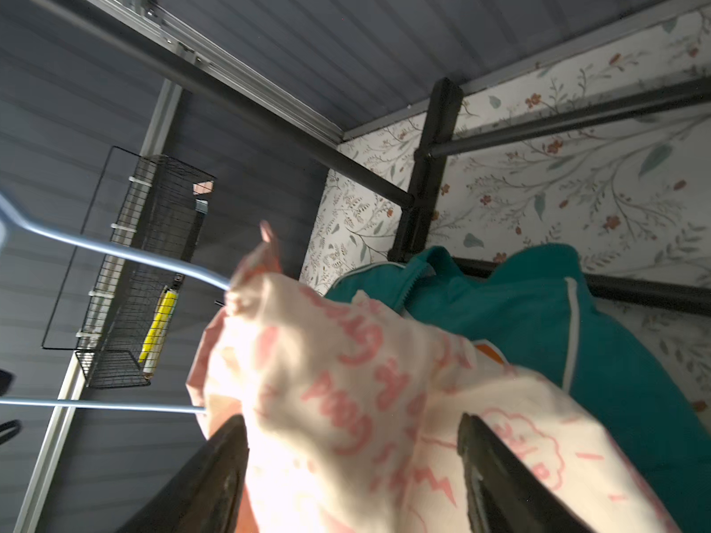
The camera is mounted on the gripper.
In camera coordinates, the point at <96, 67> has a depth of 537 mm.
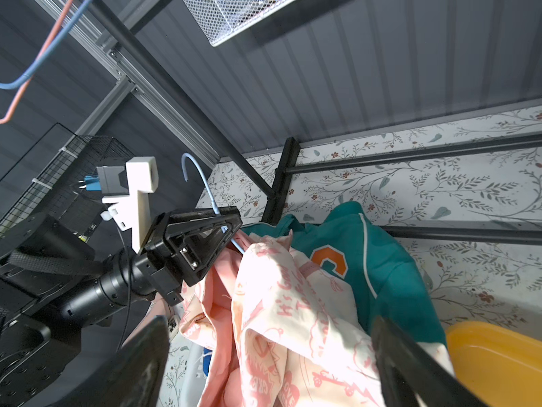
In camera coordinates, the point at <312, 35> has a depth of 460 mm.
